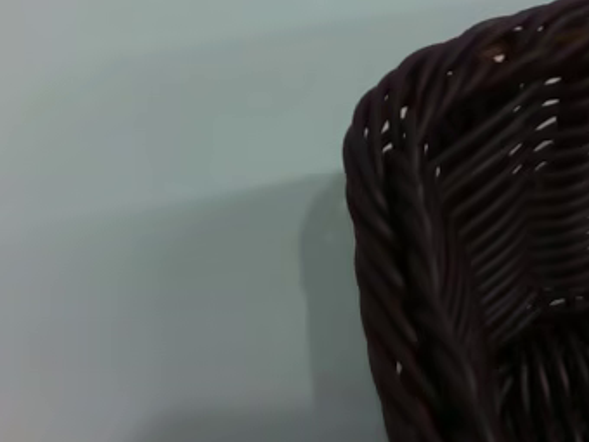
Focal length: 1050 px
Point (x=85, y=330) is less than 20 centimetres from camera, true? (yes/no)
no
How far are point (x=99, y=18) and point (x=262, y=153) from each other? Answer in cm. Don't use digits.
ten centimetres
What's the distance between point (x=331, y=252) and point (x=70, y=146)? Answer in cm. Don't use digits.
ten centimetres
